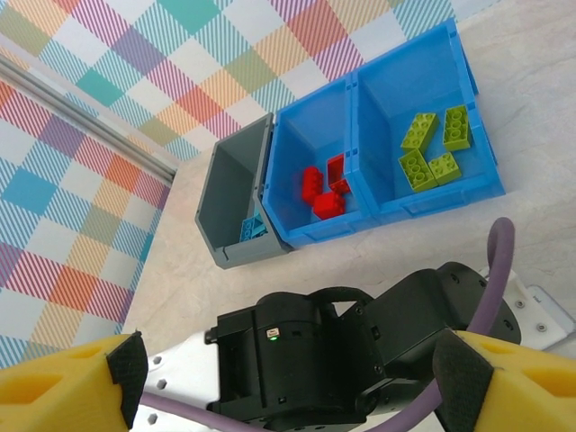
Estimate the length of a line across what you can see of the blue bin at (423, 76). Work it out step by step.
Real size ~ 15.5 cm
Edges: (349, 141), (477, 107)
Apparent size = sqrt((477 - 349)**2 + (141 - 107)**2) = 132 px
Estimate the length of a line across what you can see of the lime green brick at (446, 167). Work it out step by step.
Real size ~ 3.2 cm
Edges: (433, 174), (456, 163)
Apparent size = sqrt((456 - 433)**2 + (174 - 163)**2) = 25 px
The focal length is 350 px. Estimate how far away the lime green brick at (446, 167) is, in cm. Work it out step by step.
Distance from the camera = focal length * real size / apparent size = 350 * 3.2 / 25 = 44.8 cm
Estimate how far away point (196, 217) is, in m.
0.629
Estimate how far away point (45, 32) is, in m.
0.749
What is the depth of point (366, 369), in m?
0.206
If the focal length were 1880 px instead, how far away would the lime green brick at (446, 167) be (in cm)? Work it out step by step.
Distance from the camera = focal length * real size / apparent size = 1880 * 3.2 / 25 = 240.6 cm
